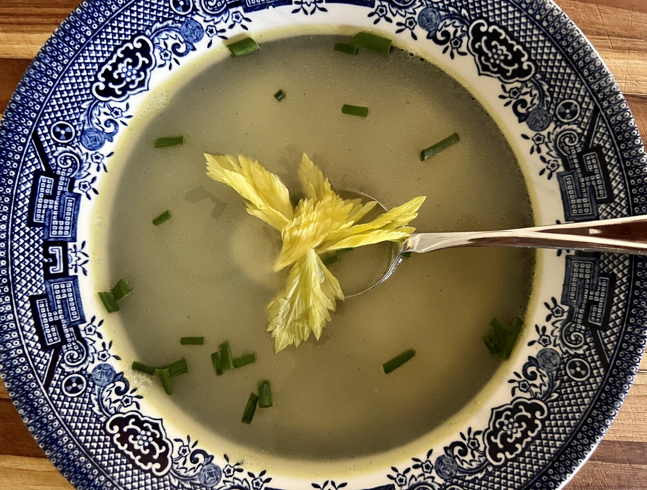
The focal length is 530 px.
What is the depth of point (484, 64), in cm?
18.4
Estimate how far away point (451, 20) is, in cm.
17.9
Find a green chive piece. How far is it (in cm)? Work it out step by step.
Pixel: (512, 338)
Edges: (504, 359), (520, 319)
Span in pixels = sqrt((520 - 504)^2 + (359 - 319)^2) = 43 px
Actual span: about 1.5 cm
Distance from the camera = focal length * actual span / span in pixels = 530 * 1.5 / 43 = 18.5 cm
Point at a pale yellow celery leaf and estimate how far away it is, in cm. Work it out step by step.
Pixel: (303, 302)
Edges: (277, 351), (322, 261)
Span in pixels = sqrt((322 - 277)^2 + (351 - 261)^2) = 101 px
Actual span: about 3.4 cm
Distance from the camera = focal length * actual span / span in pixels = 530 * 3.4 / 101 = 17.8 cm
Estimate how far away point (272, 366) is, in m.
0.192
